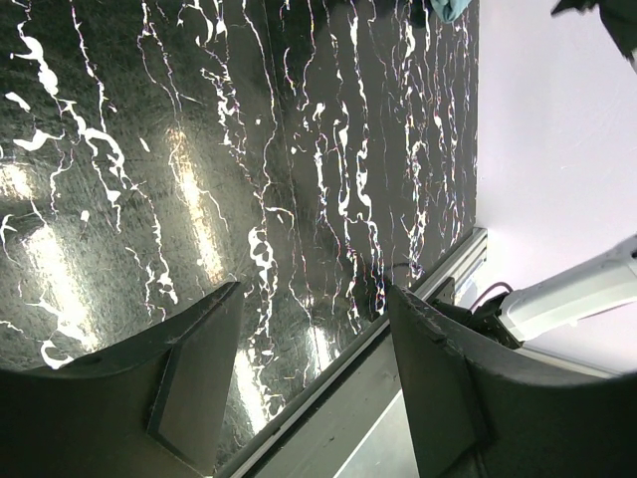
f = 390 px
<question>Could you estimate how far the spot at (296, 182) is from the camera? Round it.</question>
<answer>37 centimeters</answer>
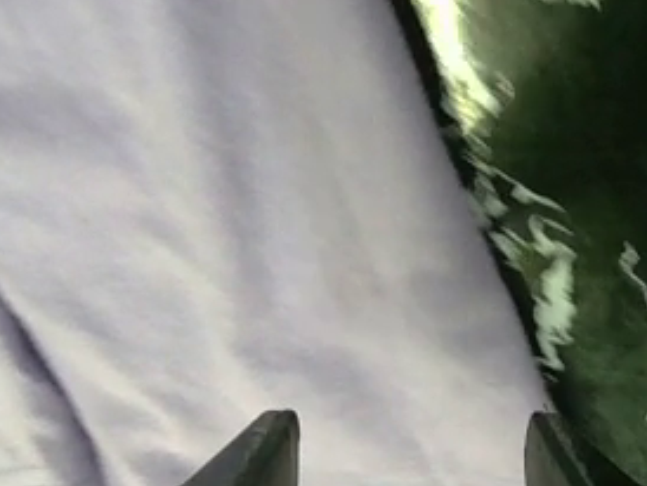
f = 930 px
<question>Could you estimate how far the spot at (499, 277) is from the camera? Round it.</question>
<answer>16 centimeters</answer>
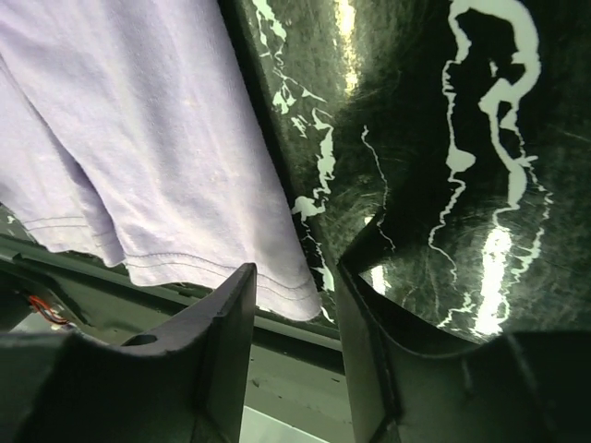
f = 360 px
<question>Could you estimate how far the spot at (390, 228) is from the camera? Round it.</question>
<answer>12 centimeters</answer>
